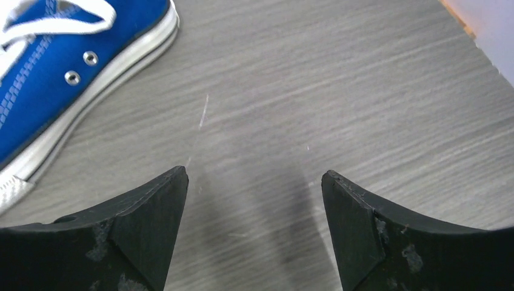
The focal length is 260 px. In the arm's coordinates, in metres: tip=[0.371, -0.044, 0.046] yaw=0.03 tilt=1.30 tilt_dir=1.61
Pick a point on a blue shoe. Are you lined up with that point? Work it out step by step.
Blue shoe: pixel (79, 43)
Where the gripper would land, going straight down: (255, 191)
Gap right in the image ~ -0.110 m
Gap up in the image ~ 0.081 m
Image right, in the arm's axes = (cos(yaw), sin(yaw)) = (cos(0.03), sin(0.03)) = (1.000, 0.030)
Image up, in the arm's axes = (-sin(yaw), cos(yaw)) = (-0.030, 1.000)
Move = gap right * image right + gap up * image up = -0.110 * (1.000, 0.030) + 0.081 * (-0.030, 1.000) = (-0.112, 0.078) m
New position = tip + move = (0.371, -0.044) + (-0.112, 0.078) = (0.259, 0.034) m
Length of the move = sqrt((-0.112)**2 + 0.078**2) = 0.136 m
Lined up (within 0.02 m)? 0.136 >= 0.02, so no
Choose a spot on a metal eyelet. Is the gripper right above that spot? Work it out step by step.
Metal eyelet: pixel (90, 57)
Where the gripper would land, going straight down: (255, 191)
Gap right in the image ~ -0.109 m
Gap up in the image ~ 0.079 m
Image right, in the arm's axes = (cos(yaw), sin(yaw)) = (cos(0.03), sin(0.03)) = (1.000, 0.030)
Image up, in the arm's axes = (-sin(yaw), cos(yaw)) = (-0.030, 1.000)
Move = gap right * image right + gap up * image up = -0.109 * (1.000, 0.030) + 0.079 * (-0.030, 1.000) = (-0.111, 0.076) m
New position = tip + move = (0.371, -0.044) + (-0.111, 0.076) = (0.260, 0.032) m
Length of the move = sqrt((-0.111)**2 + 0.076**2) = 0.135 m
Lined up (within 0.02 m)? 0.135 >= 0.02, so no
